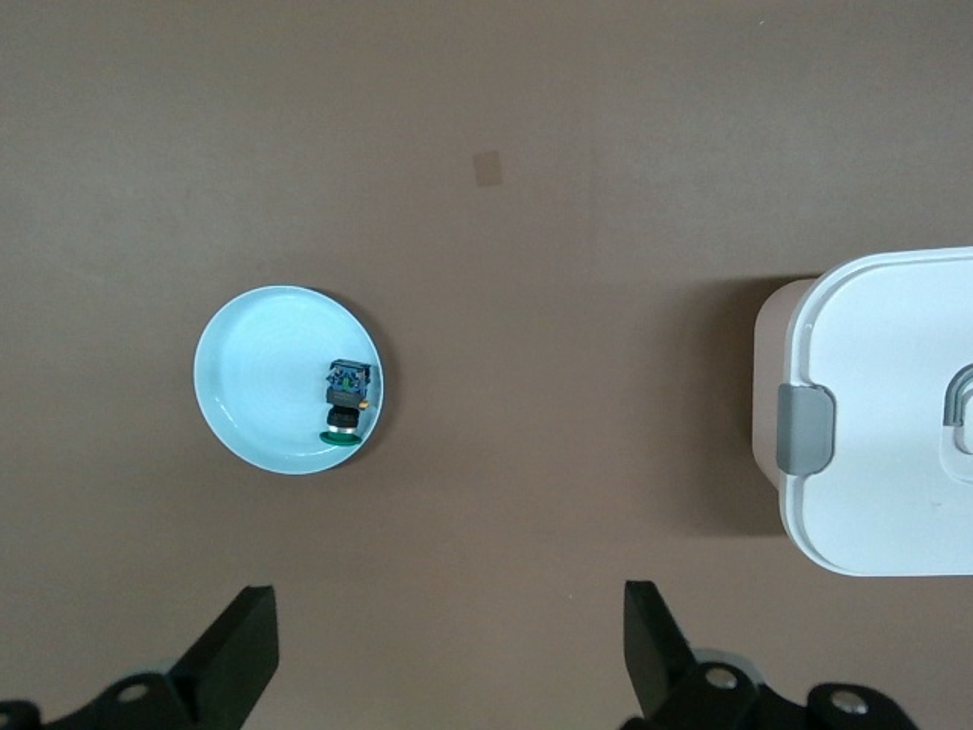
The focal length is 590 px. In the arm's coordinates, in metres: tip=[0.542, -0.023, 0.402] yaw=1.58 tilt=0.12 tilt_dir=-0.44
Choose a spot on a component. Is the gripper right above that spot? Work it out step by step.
Component: at (347, 405)
Spot straight below the gripper: (503, 351)
Error right in the picture ≈ -0.145 m
Error up in the picture ≈ -0.045 m
Picture right, in the arm's axes = (cos(yaw), sin(yaw)) = (cos(1.58), sin(1.58)) = (-0.009, 1.000)
Picture up, in the arm's axes = (-sin(yaw), cos(yaw)) = (-1.000, -0.009)
Move = error right × picture right + error up × picture up = -0.145 × (-0.009, 1.000) + (-0.045) × (-1.000, -0.009) = (0.046, -0.145) m
Goal = tip + move = (0.542, -0.023) + (0.046, -0.145) = (0.588, -0.168) m
Length of the move = √(0.046² + (-0.145)²) = 0.152 m
Lined up (within 0.02 m)? 0.152 ≥ 0.02, so no
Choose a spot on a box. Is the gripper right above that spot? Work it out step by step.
Box: at (882, 411)
Spot straight below the gripper: (503, 351)
Error right in the picture ≈ 0.269 m
Error up in the picture ≈ -0.019 m
Picture right, in the arm's axes = (cos(yaw), sin(yaw)) = (cos(1.58), sin(1.58)) = (-0.009, 1.000)
Picture up, in the arm's axes = (-sin(yaw), cos(yaw)) = (-1.000, -0.009)
Move = error right × picture right + error up × picture up = 0.269 × (-0.009, 1.000) + (-0.019) × (-1.000, -0.009) = (0.017, 0.269) m
Goal = tip + move = (0.542, -0.023) + (0.017, 0.269) = (0.559, 0.246) m
Length of the move = √(0.017² + 0.269²) = 0.270 m
Lined up (within 0.02 m)? 0.270 ≥ 0.02, so no
